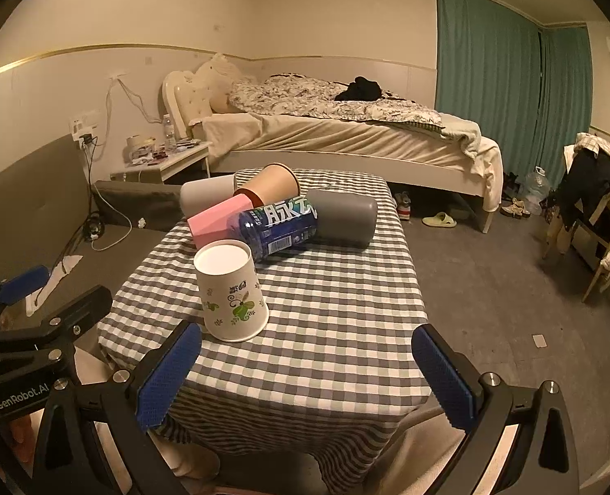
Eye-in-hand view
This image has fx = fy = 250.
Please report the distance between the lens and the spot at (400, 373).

20.1 centimetres.

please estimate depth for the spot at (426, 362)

8.7 centimetres.

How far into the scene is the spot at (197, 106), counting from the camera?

142.7 centimetres.

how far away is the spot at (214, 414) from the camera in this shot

22.0 centimetres.

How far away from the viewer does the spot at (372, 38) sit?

192.5 centimetres.

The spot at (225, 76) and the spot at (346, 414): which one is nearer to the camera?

The spot at (346, 414).

